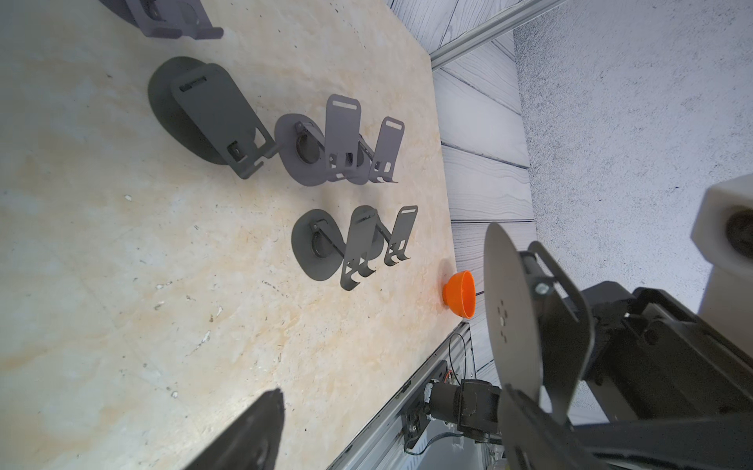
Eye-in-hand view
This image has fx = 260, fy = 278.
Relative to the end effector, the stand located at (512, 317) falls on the right.
